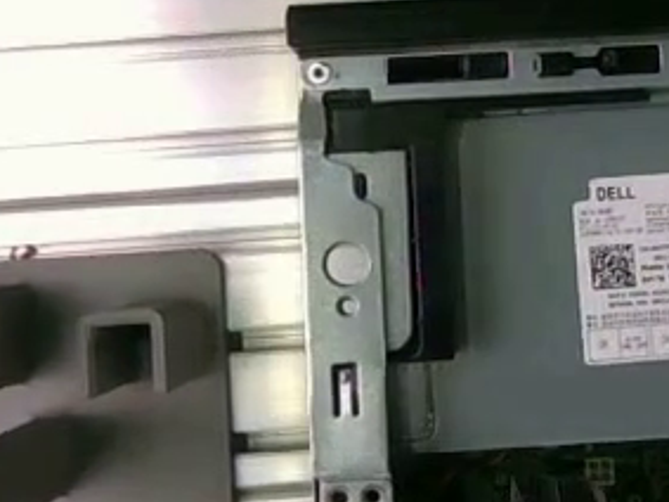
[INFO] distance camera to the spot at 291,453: 15 inches
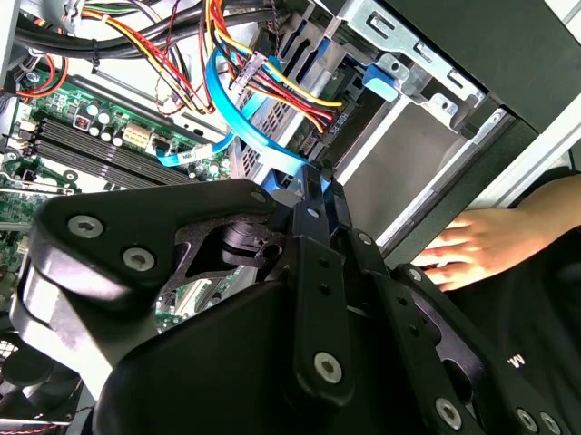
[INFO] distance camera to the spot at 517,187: 17 inches
